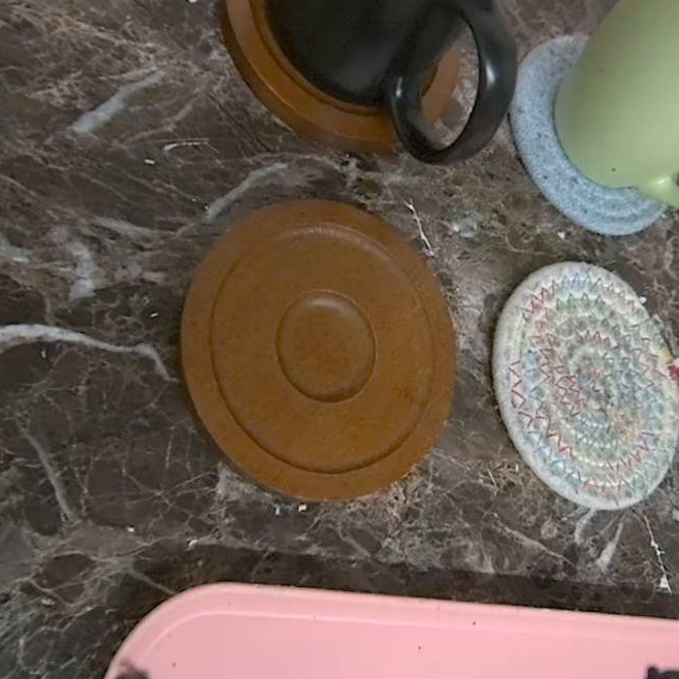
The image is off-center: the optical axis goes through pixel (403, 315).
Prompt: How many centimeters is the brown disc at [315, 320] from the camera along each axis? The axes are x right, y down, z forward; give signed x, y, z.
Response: (-3.2, -0.1, 26.6)

